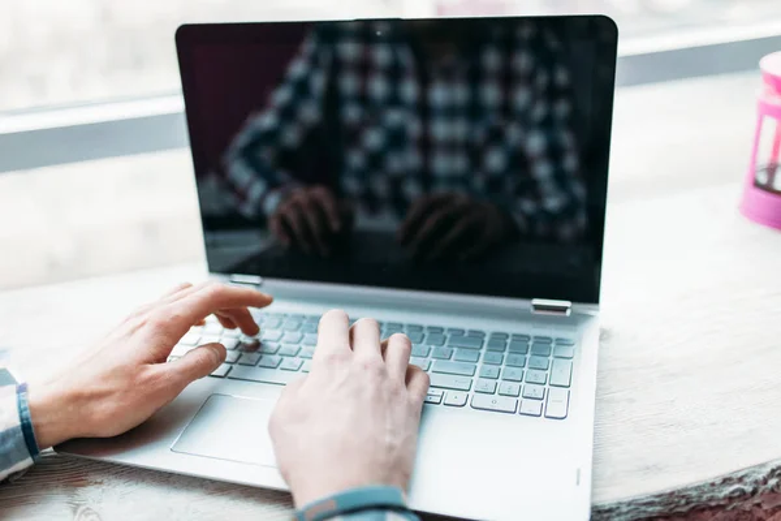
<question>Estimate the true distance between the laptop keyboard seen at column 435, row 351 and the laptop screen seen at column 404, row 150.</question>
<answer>17.7 cm</answer>
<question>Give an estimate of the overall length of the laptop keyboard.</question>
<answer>32.6 cm</answer>
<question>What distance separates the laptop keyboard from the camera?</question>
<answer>86.8 cm</answer>
